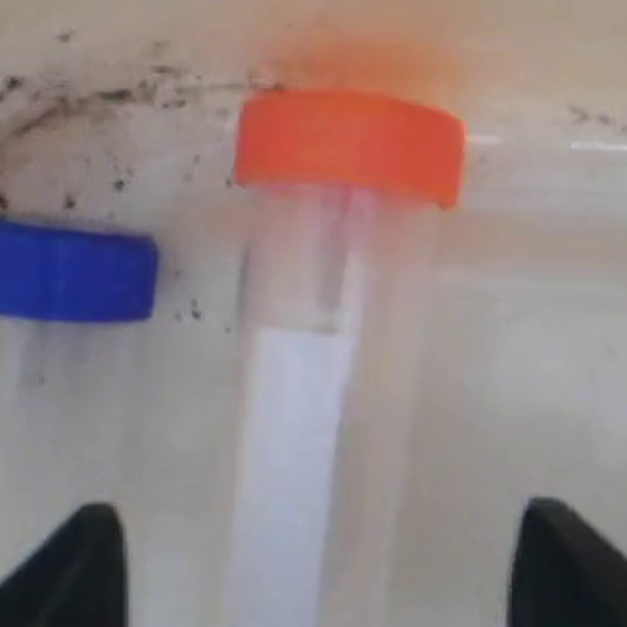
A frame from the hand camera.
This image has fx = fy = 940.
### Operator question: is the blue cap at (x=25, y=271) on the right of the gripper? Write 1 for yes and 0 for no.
0

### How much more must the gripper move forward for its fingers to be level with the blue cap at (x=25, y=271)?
The blue cap at (x=25, y=271) is 0.041 m ahead.

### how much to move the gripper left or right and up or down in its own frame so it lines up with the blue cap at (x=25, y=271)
The gripper should go 0.046 m to the left and 0.027 m up.

